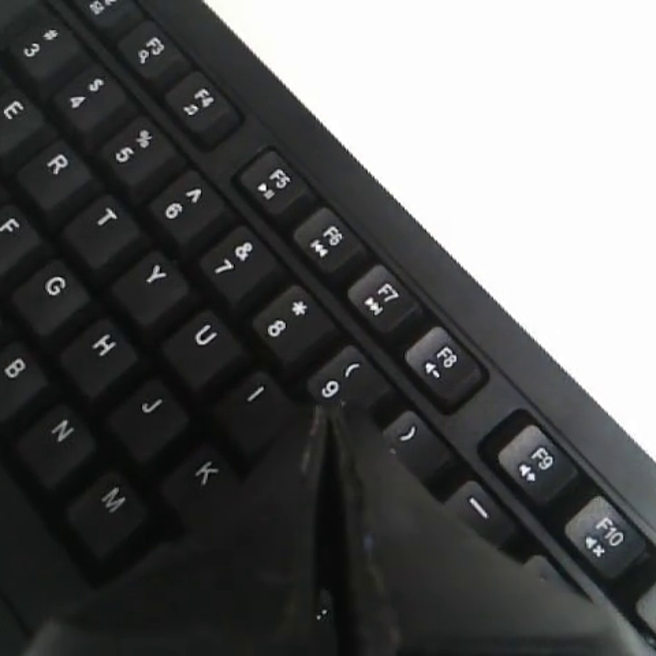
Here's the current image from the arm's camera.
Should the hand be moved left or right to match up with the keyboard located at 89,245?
left
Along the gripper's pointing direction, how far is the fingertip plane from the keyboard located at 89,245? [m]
approximately 0.053 m
